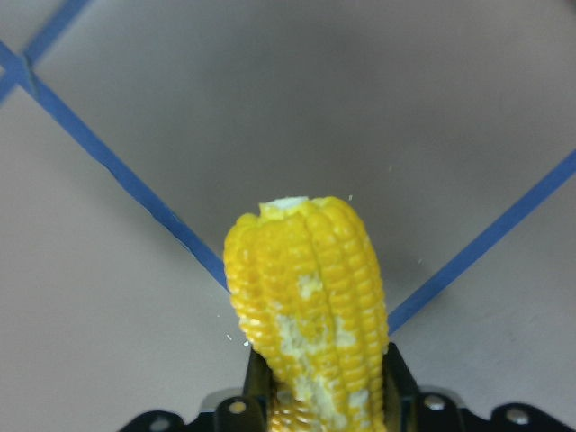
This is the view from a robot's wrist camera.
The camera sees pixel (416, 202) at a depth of 229 millimeters.
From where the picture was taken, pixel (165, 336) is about 242 millimeters away.
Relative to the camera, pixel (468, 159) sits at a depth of 225 millimeters.
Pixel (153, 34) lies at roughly 217 millimeters from the camera.
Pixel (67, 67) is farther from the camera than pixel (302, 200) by 84 millimeters.
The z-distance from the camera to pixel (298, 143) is 225 millimeters.
